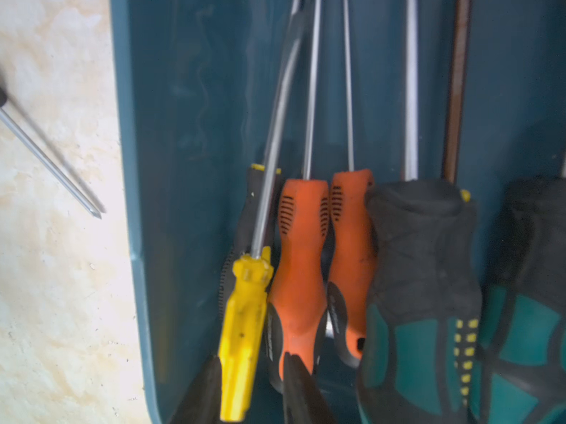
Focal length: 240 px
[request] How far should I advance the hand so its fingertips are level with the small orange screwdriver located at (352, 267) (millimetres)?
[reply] approximately 17 mm
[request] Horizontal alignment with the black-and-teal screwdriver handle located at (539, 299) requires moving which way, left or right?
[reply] right
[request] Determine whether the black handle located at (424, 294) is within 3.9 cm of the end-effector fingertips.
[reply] nope
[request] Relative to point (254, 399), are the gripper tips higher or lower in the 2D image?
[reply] higher
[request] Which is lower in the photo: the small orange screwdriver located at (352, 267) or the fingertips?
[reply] the fingertips
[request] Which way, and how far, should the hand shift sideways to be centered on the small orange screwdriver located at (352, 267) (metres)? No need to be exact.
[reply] 0.04 m to the right
